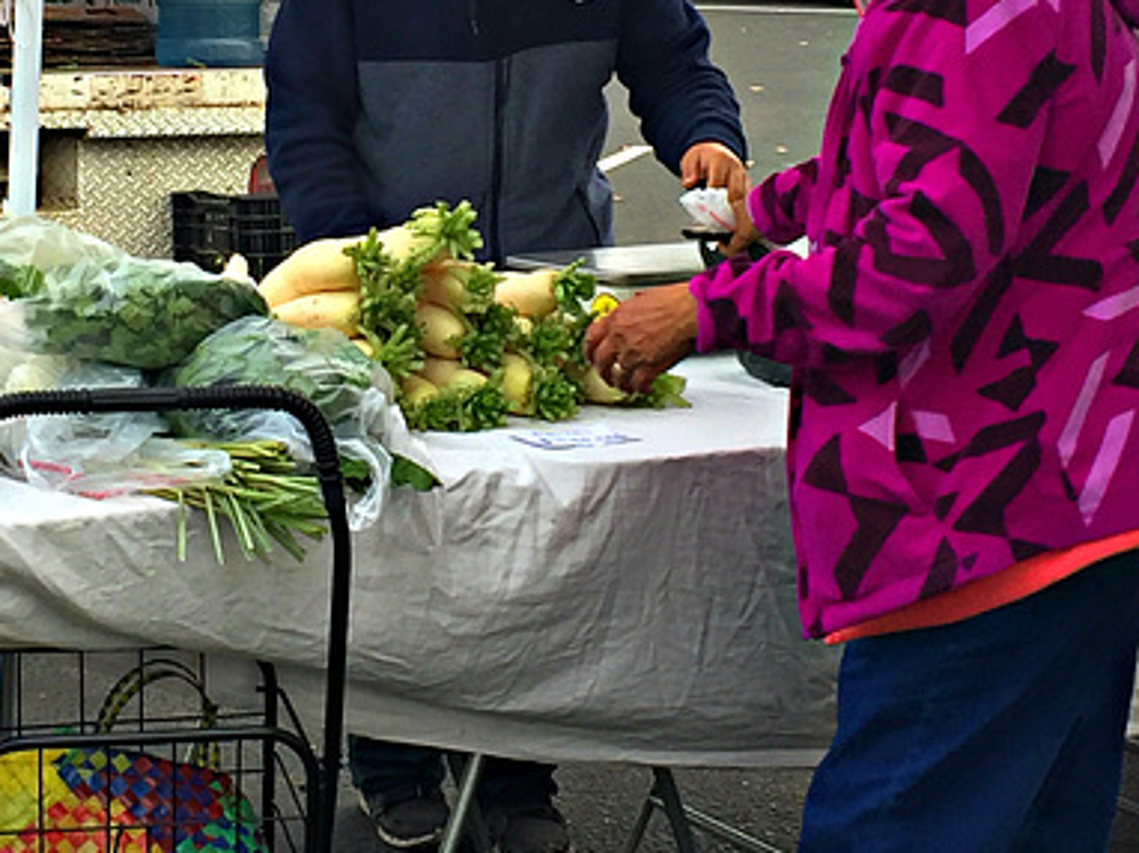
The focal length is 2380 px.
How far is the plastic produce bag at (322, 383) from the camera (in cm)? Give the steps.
Opposite edges: (189, 354), (434, 483)
Real size ≈ 34.0 cm
Apparent size = √((434 - 189)² + (483 - 354)²) = 277 px
Depth = focal length · real size / apparent size = 2380 · 34.0 / 277 = 292.1 cm
